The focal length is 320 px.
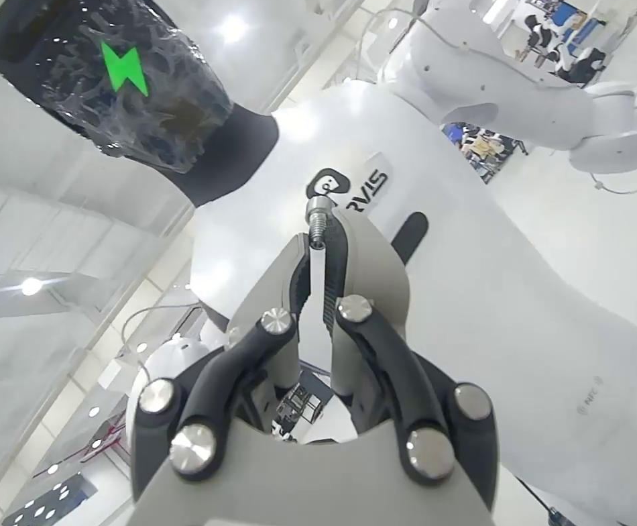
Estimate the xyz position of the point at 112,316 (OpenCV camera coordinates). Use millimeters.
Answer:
(-3498, 932, 5443)

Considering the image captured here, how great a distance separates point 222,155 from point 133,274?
609.7 centimetres

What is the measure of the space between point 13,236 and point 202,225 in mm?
5142

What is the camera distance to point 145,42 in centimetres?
26.8

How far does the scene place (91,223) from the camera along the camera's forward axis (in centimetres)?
441.3

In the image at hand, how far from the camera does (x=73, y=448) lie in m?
6.116

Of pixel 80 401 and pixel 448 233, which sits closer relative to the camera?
pixel 448 233

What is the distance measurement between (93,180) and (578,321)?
16.812 feet

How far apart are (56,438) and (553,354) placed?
25.303 ft

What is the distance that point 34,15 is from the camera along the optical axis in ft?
0.757

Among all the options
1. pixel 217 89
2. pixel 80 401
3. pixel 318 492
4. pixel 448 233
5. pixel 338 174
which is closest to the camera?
pixel 318 492

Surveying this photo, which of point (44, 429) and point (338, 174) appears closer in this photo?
point (338, 174)

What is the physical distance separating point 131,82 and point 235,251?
0.611 feet

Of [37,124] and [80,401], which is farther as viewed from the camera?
[80,401]

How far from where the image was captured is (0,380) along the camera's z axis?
198.54 inches

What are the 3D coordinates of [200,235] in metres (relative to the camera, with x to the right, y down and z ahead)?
(-0.120, -0.029, 0.335)

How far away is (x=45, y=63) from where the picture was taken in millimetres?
246

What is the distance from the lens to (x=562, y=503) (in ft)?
1.219

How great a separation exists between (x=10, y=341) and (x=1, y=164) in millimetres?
3021

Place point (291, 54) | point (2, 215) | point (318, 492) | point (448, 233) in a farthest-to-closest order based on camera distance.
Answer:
1. point (291, 54)
2. point (2, 215)
3. point (448, 233)
4. point (318, 492)

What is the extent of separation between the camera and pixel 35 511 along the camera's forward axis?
564.1 centimetres

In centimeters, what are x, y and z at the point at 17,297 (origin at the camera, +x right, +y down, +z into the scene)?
(-440.7, 53.7, 445.5)

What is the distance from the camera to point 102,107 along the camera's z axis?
276 mm
